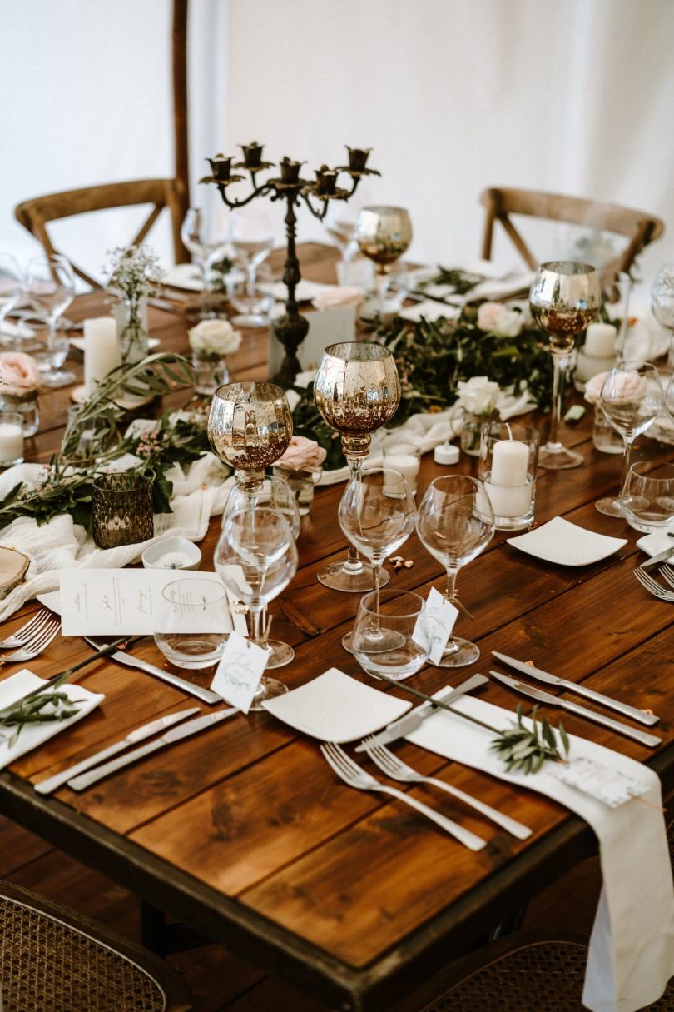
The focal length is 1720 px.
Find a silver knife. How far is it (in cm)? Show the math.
Position in the image: (578, 710)
Opposite edges: (489, 673), (659, 744)
Span in the image = √((659 - 489)² + (744 - 673)²) = 184 px
Actual span ≈ 18.5 cm
Distance = focal length · actual span / span in the image = 1720 · 18.5 / 184 = 172.9 cm
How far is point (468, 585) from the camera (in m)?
2.005
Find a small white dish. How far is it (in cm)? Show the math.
Position in the image: (337, 707)
Opposite edges: (262, 705), (408, 710)
Span in the image = √((408 - 262)² + (710 - 705)²) = 146 px
Actual span ≈ 14.6 cm
Distance = focal length · actual span / span in the image = 1720 · 14.6 / 146 = 172.0 cm
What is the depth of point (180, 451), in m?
2.263
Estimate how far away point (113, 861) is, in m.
1.557
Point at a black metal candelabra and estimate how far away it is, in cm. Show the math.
Position in the image: (293, 198)
Opposite edges: (287, 158), (291, 385)
Span in the image = √((291 - 287)² + (385 - 158)²) = 227 px
Actual span ≈ 32.2 cm
Distance = focal length · actual span / span in the image = 1720 · 32.2 / 227 = 244.0 cm
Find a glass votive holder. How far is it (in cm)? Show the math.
Position in the image: (509, 473)
Opposite edges: (507, 422), (512, 530)
Span in the image = √((512 - 507)² + (530 - 422)²) = 108 px
Actual span ≈ 13.4 cm
Distance = focal length · actual span / span in the image = 1720 · 13.4 / 108 = 213.4 cm
